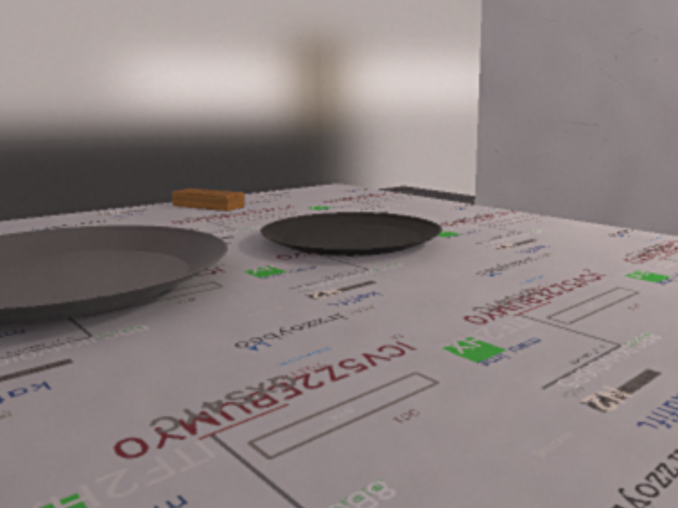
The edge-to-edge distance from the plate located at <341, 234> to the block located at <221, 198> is 4.4 inches.
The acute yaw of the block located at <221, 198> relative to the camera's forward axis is 61 degrees.
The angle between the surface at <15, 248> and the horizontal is 28 degrees.
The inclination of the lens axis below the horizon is 14 degrees.
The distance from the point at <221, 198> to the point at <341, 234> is 6.9 inches.
